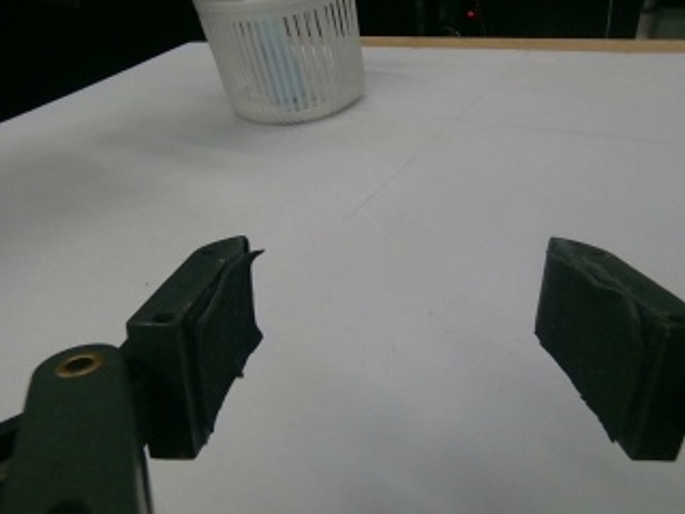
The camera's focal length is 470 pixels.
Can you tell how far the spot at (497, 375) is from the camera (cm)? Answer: It's roughly 17 centimetres from the lens.
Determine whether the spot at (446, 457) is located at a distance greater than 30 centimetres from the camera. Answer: no
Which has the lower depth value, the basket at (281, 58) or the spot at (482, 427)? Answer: The spot at (482, 427) is closest.
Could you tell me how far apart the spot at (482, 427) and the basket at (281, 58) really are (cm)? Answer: Just about 29 centimetres.
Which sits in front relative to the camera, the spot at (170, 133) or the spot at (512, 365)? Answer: The spot at (512, 365) is in front.
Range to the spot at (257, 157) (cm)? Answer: Estimated at 34 centimetres.
